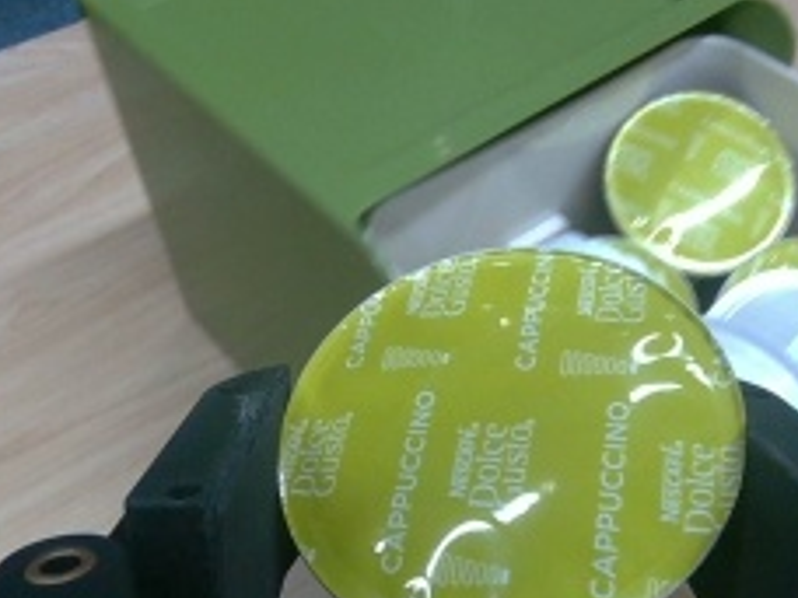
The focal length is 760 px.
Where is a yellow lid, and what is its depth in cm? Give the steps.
Position in the image: (512, 445)
Edge pixels: (281, 451), (740, 451)
Size in the image = 740 - 281 = 459 px
Real size ≈ 5.2 cm
Depth = focal length * real size / size in the image = 760 * 5.2 / 459 = 8.6 cm
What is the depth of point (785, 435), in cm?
8.4
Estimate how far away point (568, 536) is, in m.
0.08
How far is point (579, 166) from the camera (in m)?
0.21
